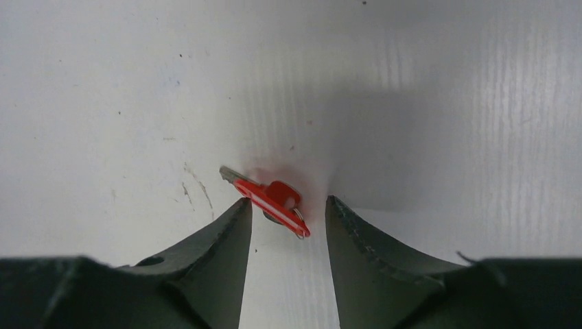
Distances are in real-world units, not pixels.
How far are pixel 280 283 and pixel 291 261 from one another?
0.02m

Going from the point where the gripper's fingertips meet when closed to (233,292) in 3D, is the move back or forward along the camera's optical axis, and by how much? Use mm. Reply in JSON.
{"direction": "back", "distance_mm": 50}

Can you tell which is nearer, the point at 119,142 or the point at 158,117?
the point at 158,117

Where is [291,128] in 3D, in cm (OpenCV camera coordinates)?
(0.0, -1.9, 14.7)

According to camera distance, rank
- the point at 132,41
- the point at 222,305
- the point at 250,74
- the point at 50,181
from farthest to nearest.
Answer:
1. the point at 50,181
2. the point at 132,41
3. the point at 250,74
4. the point at 222,305

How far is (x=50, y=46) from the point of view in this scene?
0.675ft

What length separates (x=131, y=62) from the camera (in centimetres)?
17.9

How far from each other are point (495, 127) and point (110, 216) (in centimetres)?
26.6

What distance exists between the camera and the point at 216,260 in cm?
7.9

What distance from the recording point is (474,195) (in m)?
0.12

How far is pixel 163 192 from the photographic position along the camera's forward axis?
204 millimetres

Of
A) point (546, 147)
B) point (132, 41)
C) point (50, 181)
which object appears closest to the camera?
point (546, 147)

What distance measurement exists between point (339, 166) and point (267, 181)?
0.04m

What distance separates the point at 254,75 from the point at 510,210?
12.6 centimetres

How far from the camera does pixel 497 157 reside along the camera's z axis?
114mm

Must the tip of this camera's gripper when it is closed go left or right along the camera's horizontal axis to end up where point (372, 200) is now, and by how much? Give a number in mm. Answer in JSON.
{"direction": "right", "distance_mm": 40}

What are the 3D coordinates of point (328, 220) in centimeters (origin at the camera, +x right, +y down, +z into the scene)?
(1.7, 2.5, 13.8)

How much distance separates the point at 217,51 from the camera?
0.15m

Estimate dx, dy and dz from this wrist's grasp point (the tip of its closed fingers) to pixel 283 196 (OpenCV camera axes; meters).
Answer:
(-0.003, -0.003, 0.004)

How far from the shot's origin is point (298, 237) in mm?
166

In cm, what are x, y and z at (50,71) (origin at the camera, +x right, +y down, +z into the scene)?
(-17.6, -7.0, 21.4)

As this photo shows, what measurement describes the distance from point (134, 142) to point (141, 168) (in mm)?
19

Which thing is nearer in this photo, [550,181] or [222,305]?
[222,305]

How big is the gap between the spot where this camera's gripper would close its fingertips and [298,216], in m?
0.01

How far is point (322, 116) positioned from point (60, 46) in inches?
7.64

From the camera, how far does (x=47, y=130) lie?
0.790 feet

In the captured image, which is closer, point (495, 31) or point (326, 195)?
point (495, 31)
